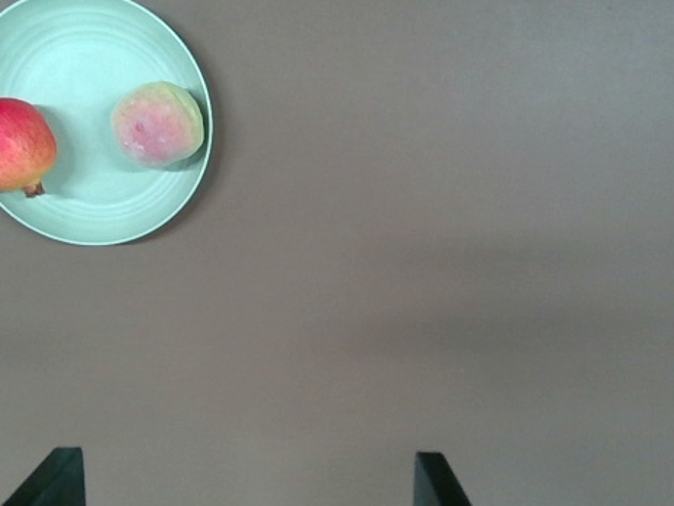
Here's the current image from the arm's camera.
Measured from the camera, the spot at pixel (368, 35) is 52.2 centimetres away.
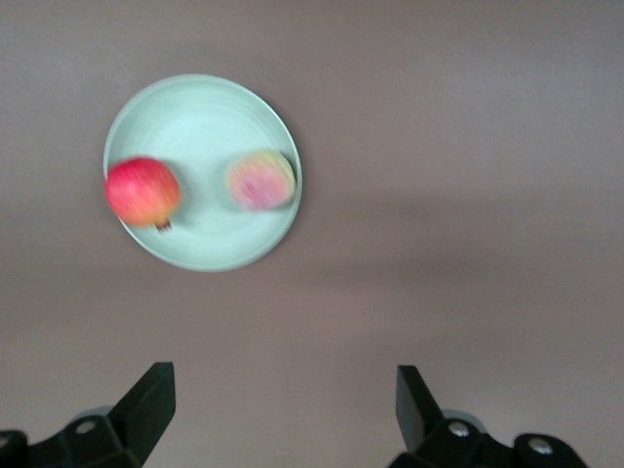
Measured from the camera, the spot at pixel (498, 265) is 52.2 centimetres away.
